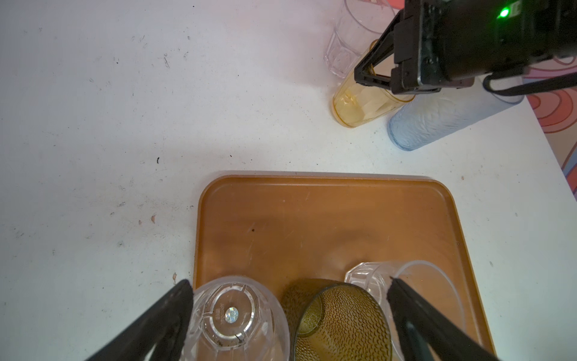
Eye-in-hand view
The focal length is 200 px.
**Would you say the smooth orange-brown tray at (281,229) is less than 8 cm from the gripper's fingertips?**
No.

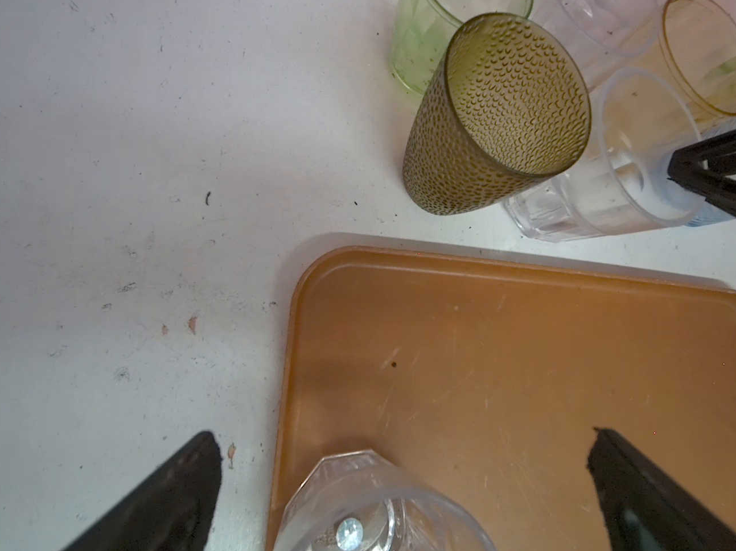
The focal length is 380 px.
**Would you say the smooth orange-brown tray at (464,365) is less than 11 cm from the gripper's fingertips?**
No.

